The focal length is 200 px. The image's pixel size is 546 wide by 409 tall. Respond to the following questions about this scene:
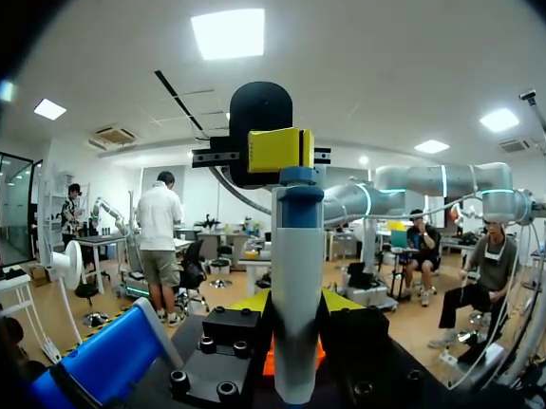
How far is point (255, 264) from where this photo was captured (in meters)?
1.652

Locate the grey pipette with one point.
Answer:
(296, 291)

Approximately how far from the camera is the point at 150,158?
14.746ft

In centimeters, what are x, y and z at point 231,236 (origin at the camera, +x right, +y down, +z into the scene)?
(-87.3, 66.1, 409.6)

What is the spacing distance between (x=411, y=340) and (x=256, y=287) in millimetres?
1886

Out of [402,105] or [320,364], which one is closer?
[320,364]

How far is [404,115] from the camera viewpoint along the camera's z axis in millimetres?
2323

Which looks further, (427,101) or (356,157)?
(356,157)

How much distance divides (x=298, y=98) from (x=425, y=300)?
3.152m

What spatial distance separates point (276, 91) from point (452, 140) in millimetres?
4392

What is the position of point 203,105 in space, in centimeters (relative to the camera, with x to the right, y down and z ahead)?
(-100.8, -139.7, 250.1)

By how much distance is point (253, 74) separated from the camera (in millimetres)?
1886

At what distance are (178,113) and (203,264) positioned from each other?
2.654m

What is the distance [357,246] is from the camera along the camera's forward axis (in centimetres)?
465.3

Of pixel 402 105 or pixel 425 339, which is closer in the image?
pixel 425 339

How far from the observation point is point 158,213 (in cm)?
161.4

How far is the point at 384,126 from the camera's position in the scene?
2.876m

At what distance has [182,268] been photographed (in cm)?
228.9
